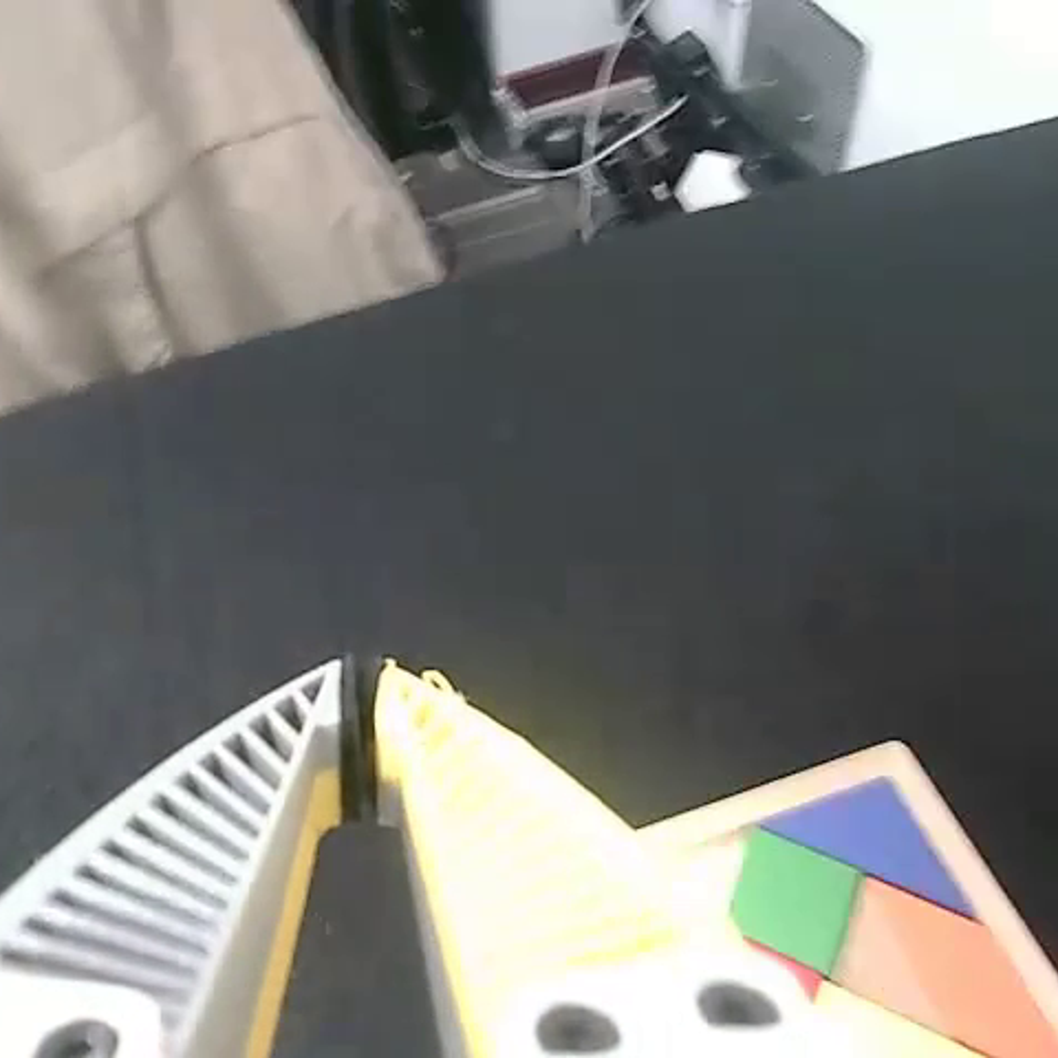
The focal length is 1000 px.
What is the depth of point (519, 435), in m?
0.47
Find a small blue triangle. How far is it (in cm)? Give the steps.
Position in the image: (862, 825)
Edges: (866, 873), (900, 796)
Span in pixels = √((900 - 866)² + (873 - 796)²) = 84 px
Actual span ≈ 2.9 cm
Distance from the camera = focal length · actual span / span in pixels = 1000 · 2.9 / 84 = 34.5 cm
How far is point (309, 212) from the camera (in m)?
0.71
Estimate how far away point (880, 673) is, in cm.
37.0
